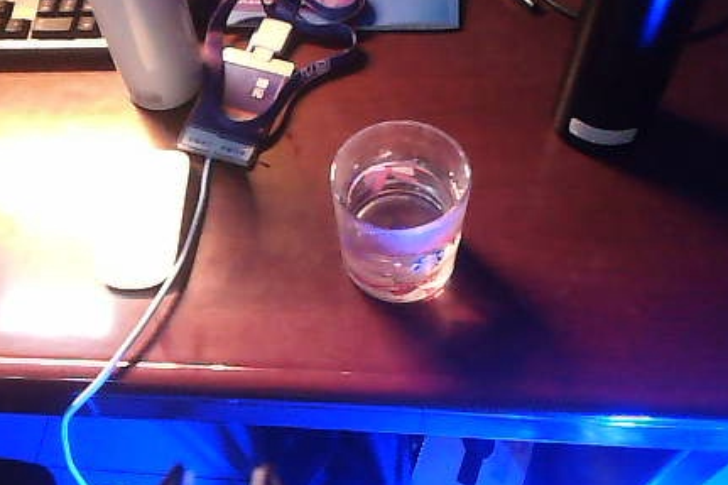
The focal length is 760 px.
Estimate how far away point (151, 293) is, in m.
0.505
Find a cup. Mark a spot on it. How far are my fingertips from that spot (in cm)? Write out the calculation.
Where the fingertips would meet: pixel (223, 478), depth ≈ 9.5 cm
Cup: pixel (401, 207), depth ≈ 46.8 cm
Ahead = object depth - fingertip depth = 46.8 - 9.5 = 37.3 cm
Right of the fingertips ≈ 7.2 cm
Down from the fingertips ≈ -1.6 cm
Total distance = sqrt(ahead^2 + right^2 + down^2) = sqrt(37.3^2 + 7.2^2 + (-1.6)^2) = 38.0 cm
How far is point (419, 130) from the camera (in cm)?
45.1
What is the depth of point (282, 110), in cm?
58.4
